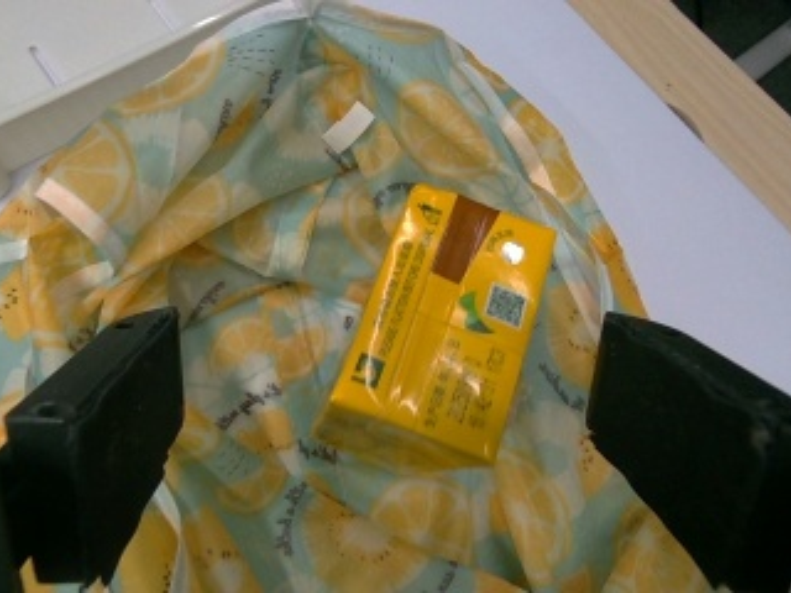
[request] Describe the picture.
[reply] A yellow carton lies on crumpled citrus-print fabric on a white surface, with black gripper jaws on either side.
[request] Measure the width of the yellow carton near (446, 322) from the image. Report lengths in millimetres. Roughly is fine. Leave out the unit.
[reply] 39
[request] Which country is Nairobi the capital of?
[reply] Nairobi is the capital of Kenya.
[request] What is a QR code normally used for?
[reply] It is scanned with a device to open a link or read stored information.
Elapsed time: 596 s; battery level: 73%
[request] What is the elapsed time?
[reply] The elapsed time is 596 s.
